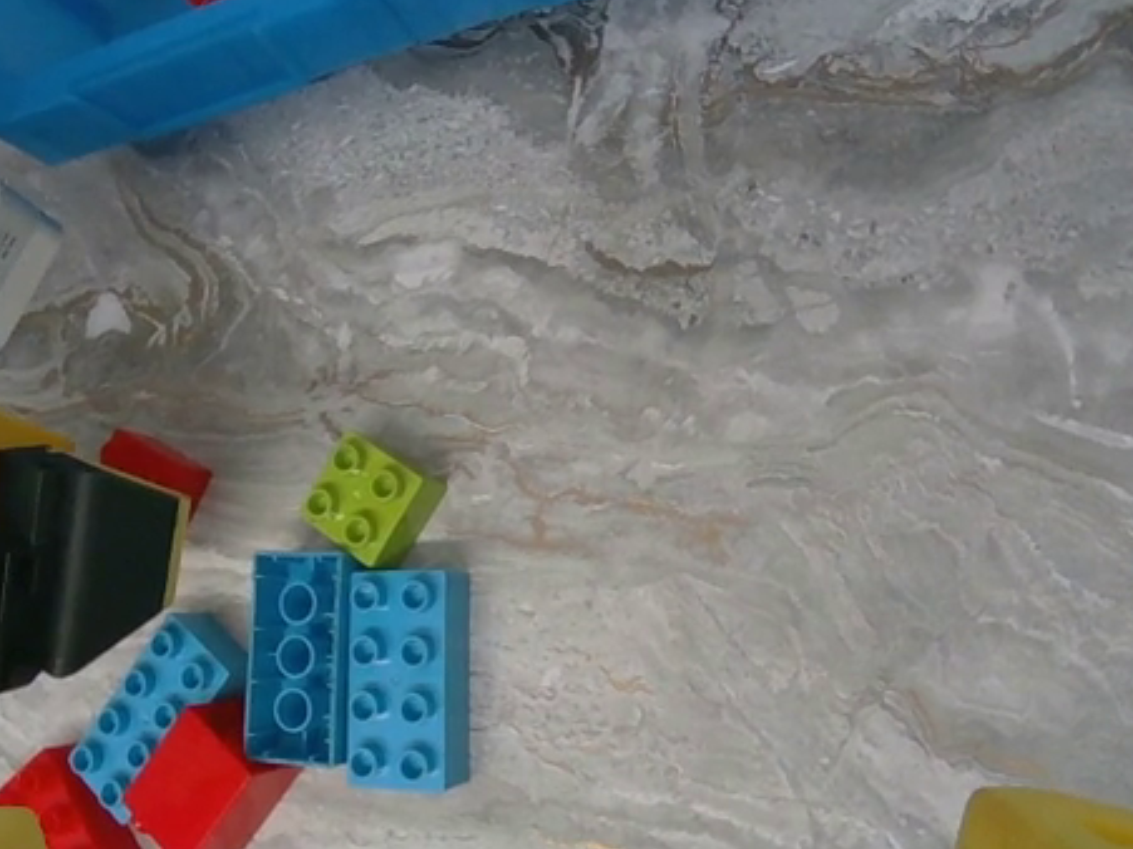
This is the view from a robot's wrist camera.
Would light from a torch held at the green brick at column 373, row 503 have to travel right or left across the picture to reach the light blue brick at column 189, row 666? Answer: left
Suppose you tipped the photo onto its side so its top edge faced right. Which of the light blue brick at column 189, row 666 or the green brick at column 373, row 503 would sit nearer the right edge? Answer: the green brick
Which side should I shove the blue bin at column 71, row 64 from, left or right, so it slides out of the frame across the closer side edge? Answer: right
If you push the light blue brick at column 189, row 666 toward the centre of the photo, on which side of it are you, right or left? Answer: left
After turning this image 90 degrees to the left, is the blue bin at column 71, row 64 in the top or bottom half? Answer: bottom
